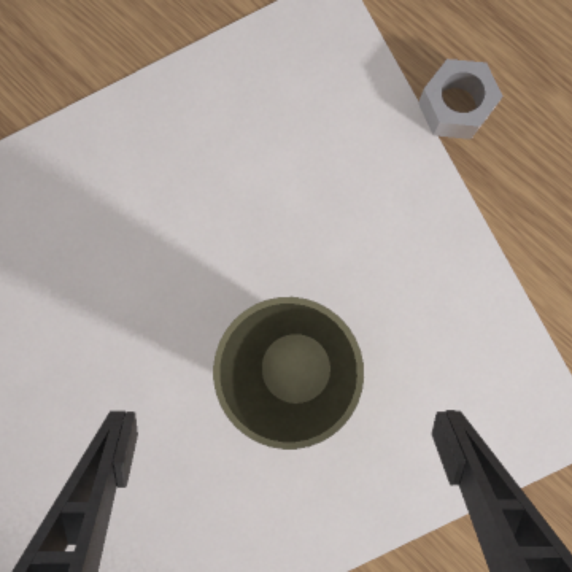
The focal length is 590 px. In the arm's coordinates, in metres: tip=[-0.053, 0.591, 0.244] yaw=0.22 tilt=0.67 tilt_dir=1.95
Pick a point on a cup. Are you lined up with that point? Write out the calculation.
Cup: at (288, 372)
Where the gripper would land if it went straight down: (306, 384)
Gap right in the image ≈ -0.010 m
Gap up in the image ≈ 0.006 m
Image right, in the arm's axes = (cos(yaw), sin(yaw)) = (cos(0.22), sin(0.22)) = (0.976, 0.218)
Image up, in the arm's axes = (-sin(yaw), cos(yaw)) = (-0.218, 0.976)
Move = gap right × image right + gap up × image up = -0.010 × (0.976, 0.218) + 0.006 × (-0.218, 0.976) = (-0.011, 0.004) m
Goal = tip + move = (-0.053, 0.591) + (-0.011, 0.004) = (-0.064, 0.595) m
Length of the move = √((-0.011)² + 0.004²) = 0.012 m
Lined up (within 0.02 m)? 0.012 < 0.02, so yes
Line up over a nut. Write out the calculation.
Nut: at (467, 81)
Where the gripper would land if it went straight down: (306, 384)
Gap right in the image ≈ 0.097 m
Gap up in the image ≈ 0.177 m
Image right, in the arm's axes = (cos(yaw), sin(yaw)) = (cos(0.22), sin(0.22)) = (0.976, 0.218)
Image up, in the arm's axes = (-sin(yaw), cos(yaw)) = (-0.218, 0.976)
Move = gap right × image right + gap up × image up = 0.097 × (0.976, 0.218) + 0.177 × (-0.218, 0.976) = (0.056, 0.194) m
Goal = tip + move = (-0.053, 0.591) + (0.056, 0.194) = (0.003, 0.785) m
Length of the move = √(0.056² + 0.194²) = 0.202 m
Lined up before the move (within 0.02 m)? 0.202 ≥ 0.02, so no
